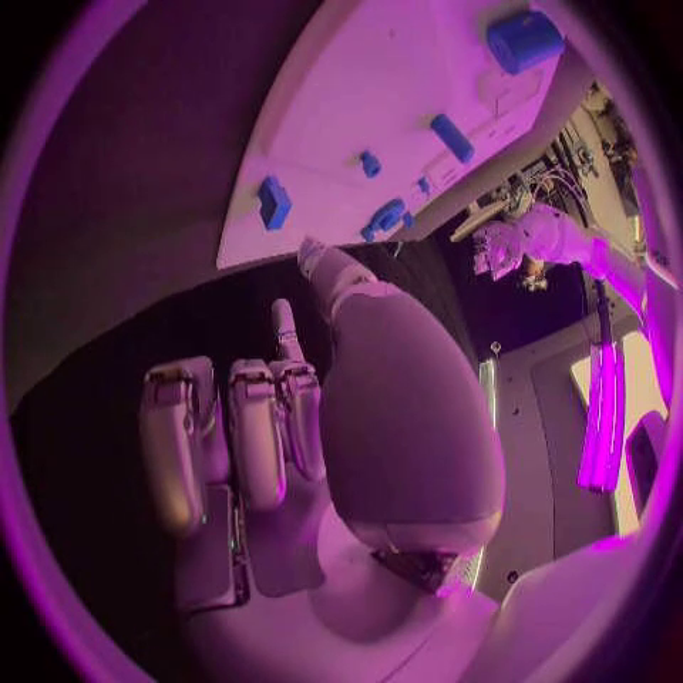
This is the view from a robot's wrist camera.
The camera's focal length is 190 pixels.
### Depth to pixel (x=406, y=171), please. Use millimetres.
185 mm.

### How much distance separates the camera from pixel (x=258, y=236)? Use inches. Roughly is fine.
6 in.

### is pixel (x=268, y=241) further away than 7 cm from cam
Yep.

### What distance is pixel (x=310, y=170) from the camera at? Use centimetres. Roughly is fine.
12 cm.

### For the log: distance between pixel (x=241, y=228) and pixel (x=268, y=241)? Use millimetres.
44 mm.

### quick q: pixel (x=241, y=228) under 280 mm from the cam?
Yep.

